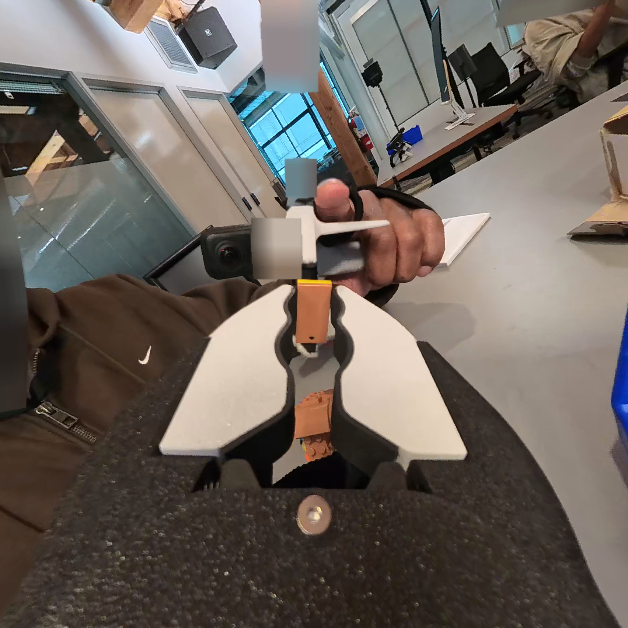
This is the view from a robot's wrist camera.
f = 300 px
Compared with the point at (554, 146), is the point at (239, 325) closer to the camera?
Yep.
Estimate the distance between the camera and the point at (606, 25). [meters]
The point at (606, 25) sits about 1.47 meters away.
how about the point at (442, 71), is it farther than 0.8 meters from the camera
Yep.
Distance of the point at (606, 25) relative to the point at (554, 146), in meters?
Looks like 1.85 meters.
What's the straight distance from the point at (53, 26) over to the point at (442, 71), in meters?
About 2.69 meters, straight-line.
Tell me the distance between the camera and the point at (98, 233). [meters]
I'd estimate 1.91 meters.
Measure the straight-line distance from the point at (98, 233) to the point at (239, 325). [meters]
About 2.33 meters apart.
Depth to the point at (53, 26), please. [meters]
The depth is 2.05 meters.
